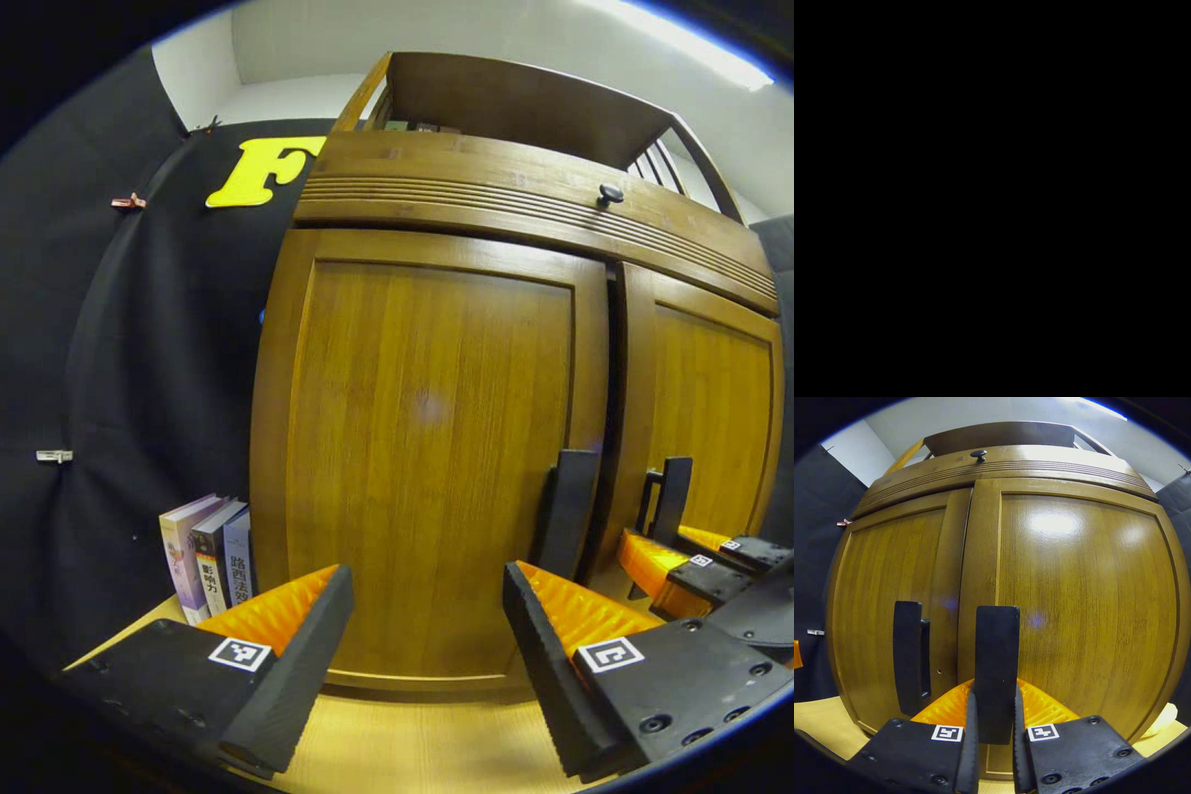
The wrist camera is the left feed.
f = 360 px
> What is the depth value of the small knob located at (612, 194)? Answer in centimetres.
Around 23.6cm
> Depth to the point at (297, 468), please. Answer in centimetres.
Around 26.3cm
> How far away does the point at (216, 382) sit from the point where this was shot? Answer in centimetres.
Around 69.7cm
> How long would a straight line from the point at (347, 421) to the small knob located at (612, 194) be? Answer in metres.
Around 0.339m
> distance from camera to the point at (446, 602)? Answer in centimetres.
Around 25.7cm
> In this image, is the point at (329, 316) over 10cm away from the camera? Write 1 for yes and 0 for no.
1
